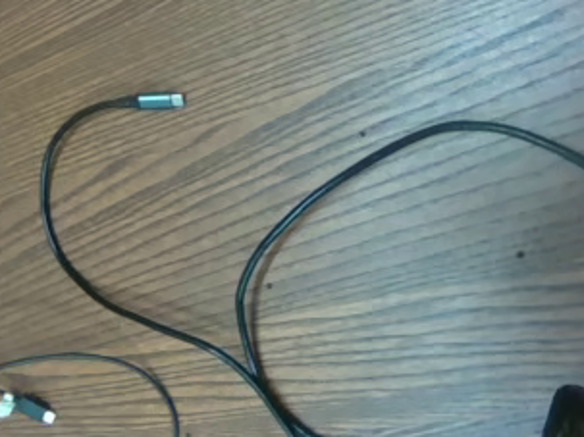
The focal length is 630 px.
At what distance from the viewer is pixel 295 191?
14.28 inches

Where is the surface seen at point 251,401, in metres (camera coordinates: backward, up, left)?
(-0.390, -0.112, 0.026)

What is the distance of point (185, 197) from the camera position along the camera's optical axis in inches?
15.28

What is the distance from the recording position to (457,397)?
346 millimetres

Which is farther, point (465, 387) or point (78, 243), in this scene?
point (78, 243)

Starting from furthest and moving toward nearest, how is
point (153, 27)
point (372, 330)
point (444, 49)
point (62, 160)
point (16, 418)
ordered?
point (16, 418), point (62, 160), point (153, 27), point (372, 330), point (444, 49)

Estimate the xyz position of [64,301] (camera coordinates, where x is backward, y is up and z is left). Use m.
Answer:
(-0.431, -0.058, 0.160)

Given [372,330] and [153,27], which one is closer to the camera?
[372,330]

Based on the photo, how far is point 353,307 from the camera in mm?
360

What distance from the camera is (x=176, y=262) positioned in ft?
1.299

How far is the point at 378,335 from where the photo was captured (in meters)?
0.357

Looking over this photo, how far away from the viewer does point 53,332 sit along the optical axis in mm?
439

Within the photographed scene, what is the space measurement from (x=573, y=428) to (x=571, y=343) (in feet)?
0.828

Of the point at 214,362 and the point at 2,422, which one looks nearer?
the point at 214,362

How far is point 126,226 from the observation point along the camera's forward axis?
1.333ft

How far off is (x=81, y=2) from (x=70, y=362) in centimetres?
24.9

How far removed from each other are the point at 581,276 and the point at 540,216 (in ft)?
0.112

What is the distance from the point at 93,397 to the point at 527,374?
0.921 feet

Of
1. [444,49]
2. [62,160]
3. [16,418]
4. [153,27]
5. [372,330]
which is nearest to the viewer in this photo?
[444,49]

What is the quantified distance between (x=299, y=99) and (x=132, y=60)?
117 mm

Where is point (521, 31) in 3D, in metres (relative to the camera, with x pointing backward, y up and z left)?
(-0.312, 0.092, -0.112)

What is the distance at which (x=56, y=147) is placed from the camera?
0.418 meters

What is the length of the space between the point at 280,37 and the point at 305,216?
104 millimetres
